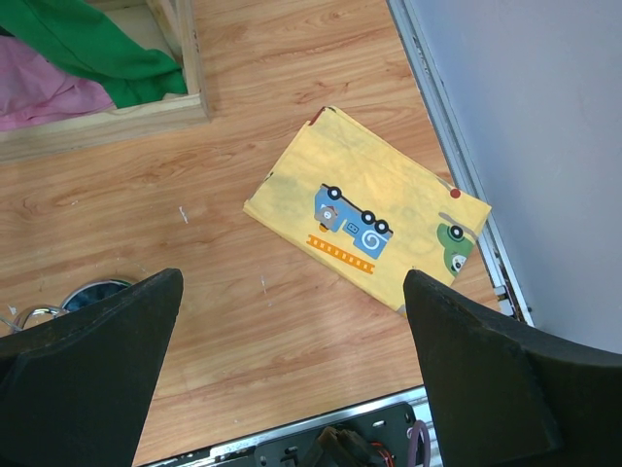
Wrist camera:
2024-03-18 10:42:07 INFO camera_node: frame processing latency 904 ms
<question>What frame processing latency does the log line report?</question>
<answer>904 ms</answer>
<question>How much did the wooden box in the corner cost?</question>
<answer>Can't tell from the photo</answer>
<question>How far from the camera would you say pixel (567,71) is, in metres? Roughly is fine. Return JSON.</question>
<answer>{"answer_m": 0.37}</answer>
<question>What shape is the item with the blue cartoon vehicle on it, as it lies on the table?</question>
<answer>It is roughly rectangular.</answer>
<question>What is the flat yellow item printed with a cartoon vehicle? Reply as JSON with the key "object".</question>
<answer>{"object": "folded cloth"}</answer>
